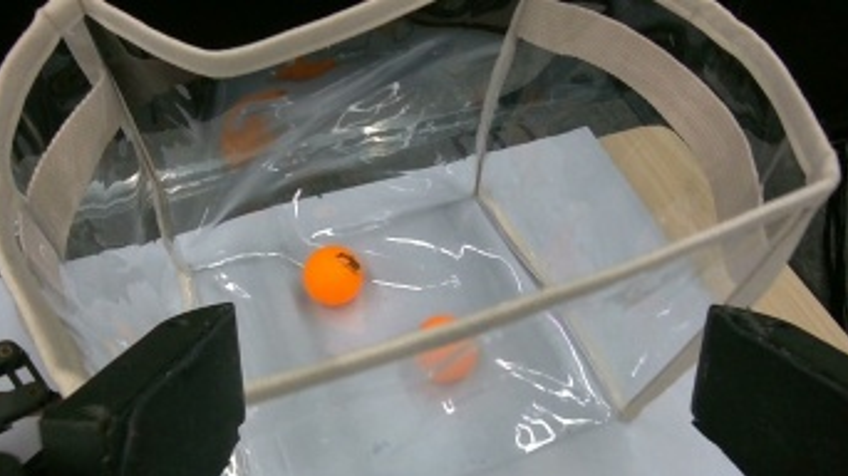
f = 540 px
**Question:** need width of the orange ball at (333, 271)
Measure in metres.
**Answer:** about 0.040 metres

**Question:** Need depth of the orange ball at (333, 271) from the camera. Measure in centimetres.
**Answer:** about 36.2 centimetres

